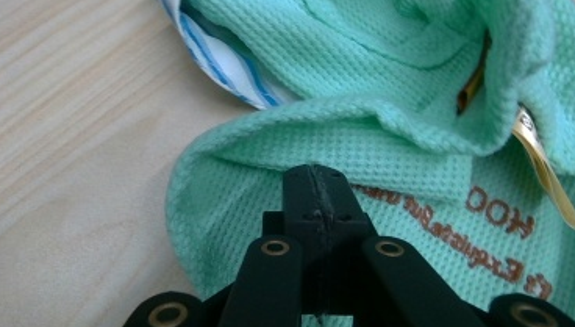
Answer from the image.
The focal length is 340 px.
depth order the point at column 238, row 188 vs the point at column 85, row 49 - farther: The point at column 85, row 49
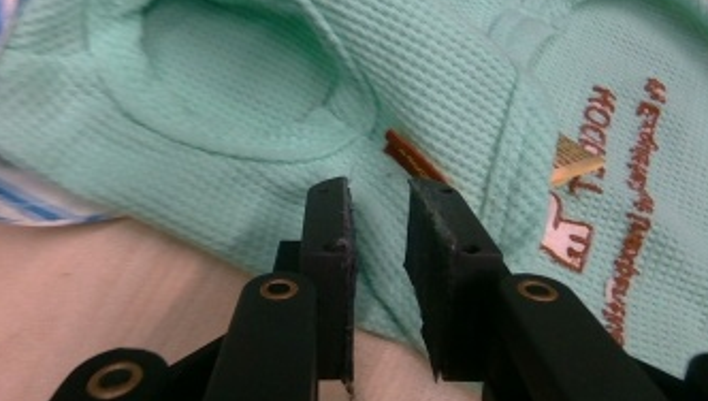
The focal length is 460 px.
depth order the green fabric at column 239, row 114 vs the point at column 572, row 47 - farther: The point at column 572, row 47
